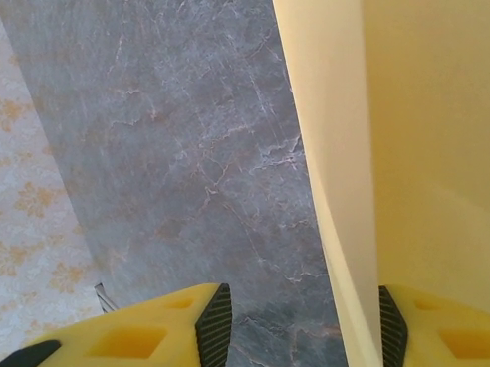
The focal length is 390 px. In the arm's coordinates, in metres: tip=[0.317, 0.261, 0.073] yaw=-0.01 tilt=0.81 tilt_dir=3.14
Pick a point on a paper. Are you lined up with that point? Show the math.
Paper: at (458, 184)
Spot straight below the gripper: (425, 209)
Error right in the image ≈ 0.009 m
Error up in the image ≈ 0.014 m
Image right, in the arm's axes = (cos(yaw), sin(yaw)) = (cos(-0.01), sin(-0.01)) = (1.000, -0.010)
Image up, in the arm's axes = (-sin(yaw), cos(yaw)) = (0.010, 1.000)
Move = error right × image right + error up × image up = 0.009 × (1.000, -0.010) + 0.014 × (0.010, 1.000) = (0.009, 0.014) m
New position = tip + move = (0.317, 0.261) + (0.009, 0.014) = (0.326, 0.275) m
Distance to move = √(0.009² + 0.014²) = 0.017 m
Lined up (within 0.02 m)? 0.017 < 0.02, so yes
